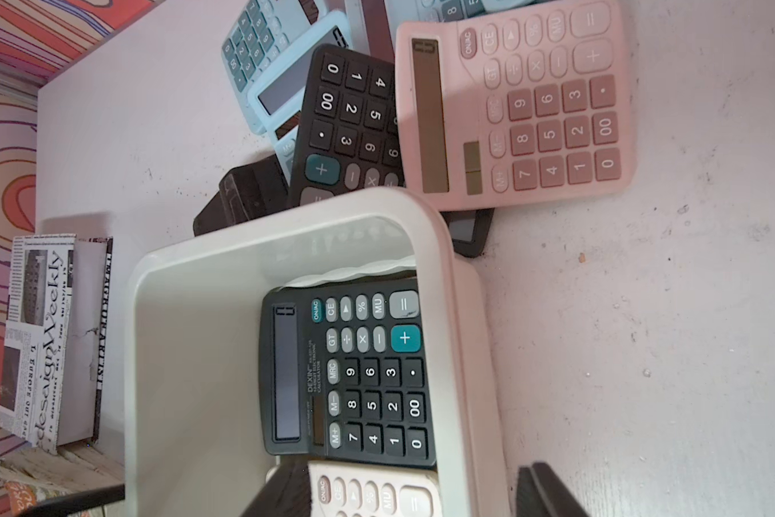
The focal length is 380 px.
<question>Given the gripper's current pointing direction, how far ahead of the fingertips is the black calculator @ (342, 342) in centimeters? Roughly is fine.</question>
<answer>17</answer>
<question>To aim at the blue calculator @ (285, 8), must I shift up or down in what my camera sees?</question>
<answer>up</answer>
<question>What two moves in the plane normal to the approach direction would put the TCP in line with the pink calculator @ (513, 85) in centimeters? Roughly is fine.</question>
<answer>right by 6 and up by 7</answer>
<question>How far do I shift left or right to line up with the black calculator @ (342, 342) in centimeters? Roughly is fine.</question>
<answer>left by 6</answer>
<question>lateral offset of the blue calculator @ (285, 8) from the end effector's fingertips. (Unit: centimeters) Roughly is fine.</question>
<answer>left by 13</answer>
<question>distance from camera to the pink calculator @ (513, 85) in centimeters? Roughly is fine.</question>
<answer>25</answer>
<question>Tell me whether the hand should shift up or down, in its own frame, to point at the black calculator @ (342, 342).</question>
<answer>down</answer>
